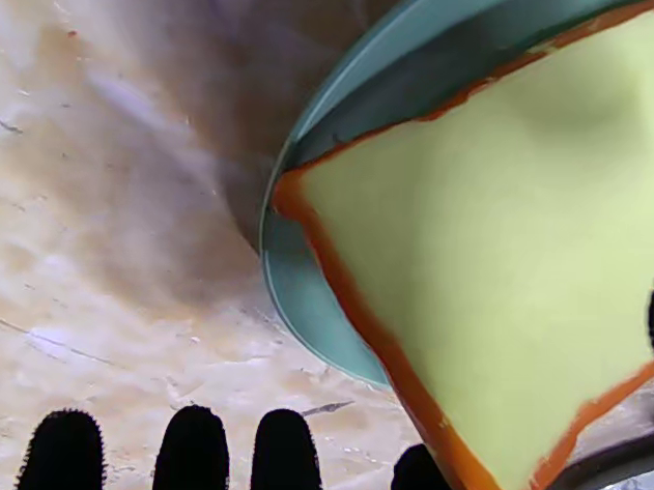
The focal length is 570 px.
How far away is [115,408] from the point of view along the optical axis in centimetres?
27.8

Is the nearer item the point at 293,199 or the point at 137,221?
the point at 293,199

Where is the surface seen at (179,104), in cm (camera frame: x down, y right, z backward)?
(-3.7, -3.9, -15.1)

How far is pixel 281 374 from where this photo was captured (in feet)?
0.862

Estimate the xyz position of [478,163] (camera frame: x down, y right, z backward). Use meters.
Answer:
(-0.018, 0.033, -0.126)

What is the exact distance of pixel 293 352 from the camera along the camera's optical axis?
248 millimetres

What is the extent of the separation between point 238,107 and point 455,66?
0.056 metres

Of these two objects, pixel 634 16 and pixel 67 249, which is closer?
pixel 634 16

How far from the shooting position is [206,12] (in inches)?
5.26

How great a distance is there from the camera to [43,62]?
5.54 inches

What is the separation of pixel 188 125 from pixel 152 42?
24mm

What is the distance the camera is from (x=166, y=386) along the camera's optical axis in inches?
10.43

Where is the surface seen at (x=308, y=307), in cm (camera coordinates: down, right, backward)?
(2.1, -0.6, -19.0)

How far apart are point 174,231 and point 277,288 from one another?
0.128ft

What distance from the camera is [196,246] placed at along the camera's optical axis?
19.0 centimetres

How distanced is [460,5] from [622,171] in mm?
52

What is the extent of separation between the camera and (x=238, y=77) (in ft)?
0.478

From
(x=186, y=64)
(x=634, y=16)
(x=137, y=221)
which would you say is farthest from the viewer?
(x=137, y=221)

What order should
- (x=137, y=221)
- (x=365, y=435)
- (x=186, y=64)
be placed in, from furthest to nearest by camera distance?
1. (x=365, y=435)
2. (x=137, y=221)
3. (x=186, y=64)

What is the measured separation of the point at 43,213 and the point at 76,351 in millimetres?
83

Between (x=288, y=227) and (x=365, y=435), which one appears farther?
(x=365, y=435)

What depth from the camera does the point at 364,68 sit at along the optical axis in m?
0.128

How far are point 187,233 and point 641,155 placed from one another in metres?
0.130
